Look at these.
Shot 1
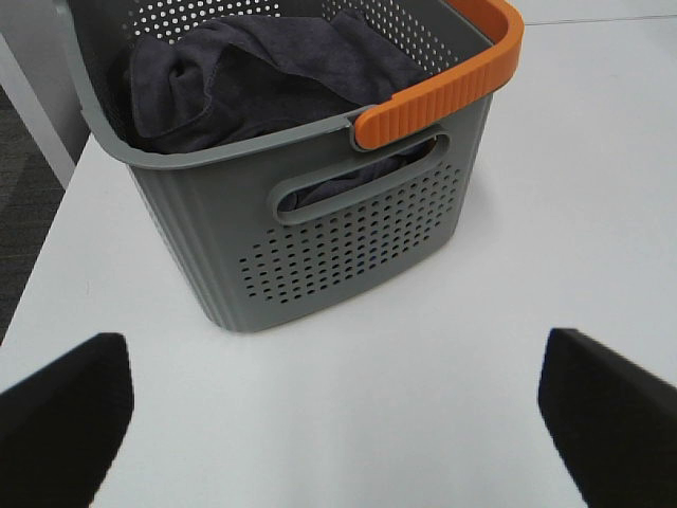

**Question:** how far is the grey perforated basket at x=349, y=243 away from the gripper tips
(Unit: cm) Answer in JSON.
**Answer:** {"value_cm": 24.0}

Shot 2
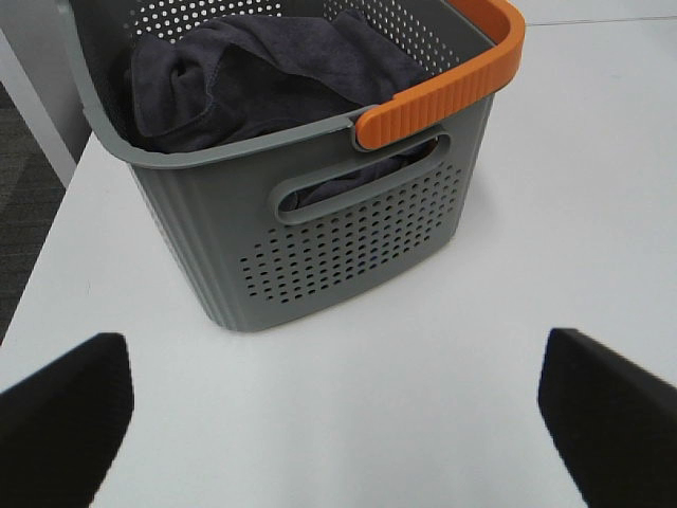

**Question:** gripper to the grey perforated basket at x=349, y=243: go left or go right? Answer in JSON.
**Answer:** {"value": "right"}

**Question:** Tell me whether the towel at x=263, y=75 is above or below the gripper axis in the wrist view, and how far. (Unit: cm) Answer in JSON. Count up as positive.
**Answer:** {"up_cm": 3.9}

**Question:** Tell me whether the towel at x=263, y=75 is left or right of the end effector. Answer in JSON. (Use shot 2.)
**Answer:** {"value": "left"}

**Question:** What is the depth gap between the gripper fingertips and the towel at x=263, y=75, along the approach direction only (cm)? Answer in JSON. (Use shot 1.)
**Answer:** {"value_cm": 34.6}

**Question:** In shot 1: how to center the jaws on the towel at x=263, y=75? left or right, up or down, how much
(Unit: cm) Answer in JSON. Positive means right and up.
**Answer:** {"right_cm": -5.4, "up_cm": 3.9}

